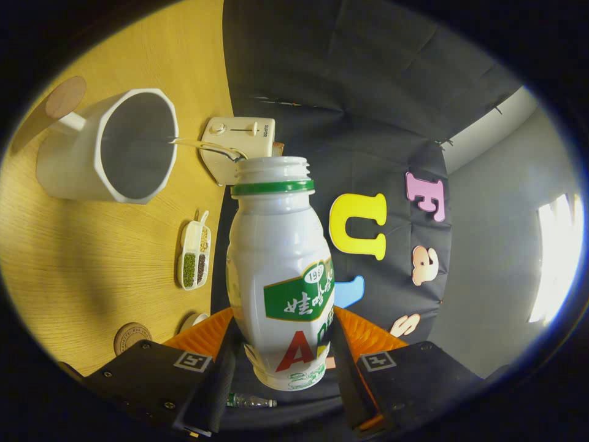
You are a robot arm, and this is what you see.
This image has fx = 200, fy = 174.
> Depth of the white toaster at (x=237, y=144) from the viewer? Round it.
~45 cm
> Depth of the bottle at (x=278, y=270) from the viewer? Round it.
~8 cm
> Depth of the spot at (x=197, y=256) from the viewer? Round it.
~47 cm
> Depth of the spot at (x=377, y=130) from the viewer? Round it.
~105 cm
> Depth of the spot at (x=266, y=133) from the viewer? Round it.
~47 cm
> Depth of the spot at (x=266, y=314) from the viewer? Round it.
~8 cm
